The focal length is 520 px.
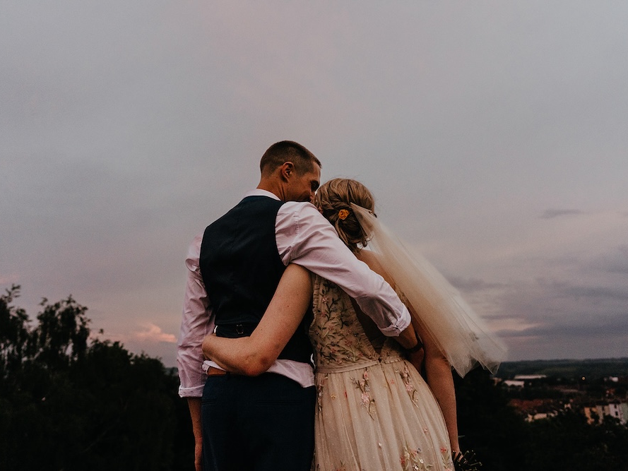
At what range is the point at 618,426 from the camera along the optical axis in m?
40.7

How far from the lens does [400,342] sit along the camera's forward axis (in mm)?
2313

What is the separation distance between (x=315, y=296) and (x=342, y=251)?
0.25m

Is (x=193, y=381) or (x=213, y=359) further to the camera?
(x=193, y=381)

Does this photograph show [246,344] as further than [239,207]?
No

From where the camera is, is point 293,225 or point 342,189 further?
point 342,189

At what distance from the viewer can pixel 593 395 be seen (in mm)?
53498

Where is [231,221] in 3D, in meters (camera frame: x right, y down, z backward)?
(-0.39, -0.07, -2.42)

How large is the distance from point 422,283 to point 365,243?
1.15 feet

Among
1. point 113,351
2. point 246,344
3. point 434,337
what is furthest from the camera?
point 113,351

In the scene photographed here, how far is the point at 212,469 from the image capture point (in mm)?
2274

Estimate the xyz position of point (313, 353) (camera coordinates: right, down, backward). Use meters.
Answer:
(0.00, 0.55, -2.40)

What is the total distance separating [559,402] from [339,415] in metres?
53.8

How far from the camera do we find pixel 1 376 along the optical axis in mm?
38618

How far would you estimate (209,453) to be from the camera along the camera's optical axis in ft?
7.50

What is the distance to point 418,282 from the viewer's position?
8.24 ft

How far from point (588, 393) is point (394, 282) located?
61.1 m

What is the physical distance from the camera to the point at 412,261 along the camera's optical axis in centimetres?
255

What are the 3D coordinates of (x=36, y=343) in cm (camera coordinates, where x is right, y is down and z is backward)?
(-2218, 864, -4167)

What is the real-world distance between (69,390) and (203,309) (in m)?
39.2

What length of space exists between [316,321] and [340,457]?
57 cm

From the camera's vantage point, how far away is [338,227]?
8.47 feet

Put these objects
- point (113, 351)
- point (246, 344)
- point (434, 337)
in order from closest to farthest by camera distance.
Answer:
1. point (246, 344)
2. point (434, 337)
3. point (113, 351)
